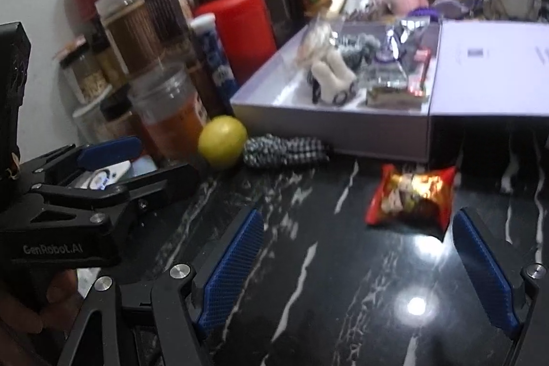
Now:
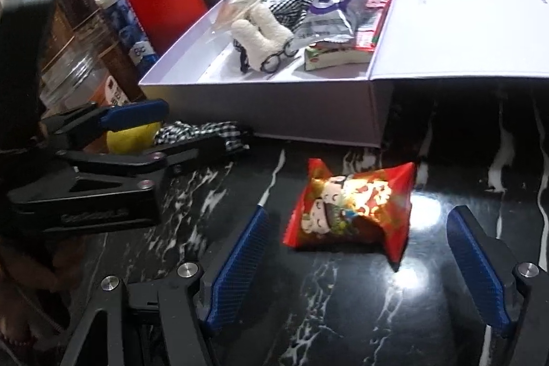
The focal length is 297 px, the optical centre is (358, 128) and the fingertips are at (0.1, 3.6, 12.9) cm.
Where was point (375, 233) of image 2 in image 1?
[433, 209]
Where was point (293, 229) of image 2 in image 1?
[374, 210]
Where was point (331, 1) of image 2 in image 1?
[392, 56]
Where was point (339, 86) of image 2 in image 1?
[399, 118]
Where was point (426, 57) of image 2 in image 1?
[463, 101]
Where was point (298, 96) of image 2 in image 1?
[366, 123]
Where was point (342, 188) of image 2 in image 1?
[411, 180]
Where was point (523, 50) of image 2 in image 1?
[525, 97]
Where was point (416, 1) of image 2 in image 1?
[453, 60]
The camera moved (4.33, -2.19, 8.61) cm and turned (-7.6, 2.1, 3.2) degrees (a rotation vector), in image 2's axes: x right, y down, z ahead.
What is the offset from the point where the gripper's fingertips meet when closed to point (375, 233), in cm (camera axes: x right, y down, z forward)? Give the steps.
In image 1: (433, 209)
Lens distortion: small
Corrected for the turn = (433, 209) rotated by (7.6, -2.1, -3.2) degrees = (423, 164)
Parallax in y = 164 − 233 = -69 px
Pixels from centre = 164 − 128 = 36 px
Depth = (focal length × move down − pixels from centre × move ahead) ÷ parallax = (297 × (-2.19) − 36 × 8.61) ÷ (-69) = (-650.43 − 309.96) ÷ (-69) = -960.39 ÷ (-69) = 13.9 cm
Right of the camera ≈ 0.8 cm
Down from the camera ≈ 5.1 cm
Offset = (right, down, depth) − fingertips = (0.8, 5.1, 13.9) − (0.1, 3.6, 12.9) = (0.7, 1.5, 1.0) cm
Would the fingertips close on that exact spot? maybe
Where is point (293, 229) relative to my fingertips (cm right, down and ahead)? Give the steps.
In image 1: (374, 210)
Lens distortion: small
Corrected for the turn = (374, 210) rotated by (7.6, -2.1, -3.2) degrees = (366, 168)
Parallax in x = 366 − 293 = 73 px
Pixels from centre = 366 − 358 = 8 px
Depth = (focal length × move right − pixels from centre × move ahead) ÷ parallax = (297 × 4.33 − 8 × 8.61) ÷ 73 = (1286.01 − 68.88) ÷ 73 = 1217.13 ÷ 73 = 16.7 cm
Right of the camera ≈ -3.9 cm
Down from the camera ≈ 6.0 cm
Offset = (right, down, depth) − fingertips = (-3.9, 6.0, 16.7) − (0.1, 3.6, 12.9) = (-4.0, 2.4, 3.8) cm
Would the fingertips close on that exact spot? no
